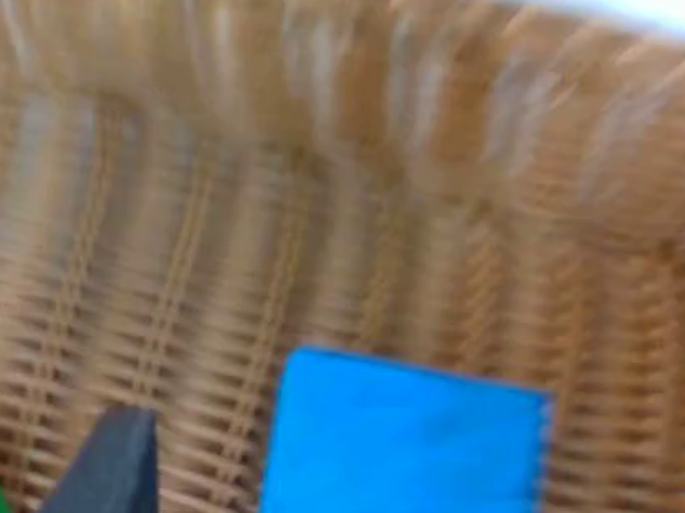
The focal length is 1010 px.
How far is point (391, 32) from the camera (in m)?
0.211
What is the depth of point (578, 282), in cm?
25.0
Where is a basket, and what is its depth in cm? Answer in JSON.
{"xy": [38, 153], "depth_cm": 25.6}
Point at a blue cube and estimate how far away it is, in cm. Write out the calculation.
Position in the image: (406, 467)
Edge pixels: (268, 459), (537, 495)
Apparent size = sqrt((537 - 268)**2 + (495 - 459)**2) = 271 px
True size ~ 5.0 cm
Distance = focal length * true size / apparent size = 1010 * 5.0 / 271 = 18.6 cm
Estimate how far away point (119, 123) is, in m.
0.257
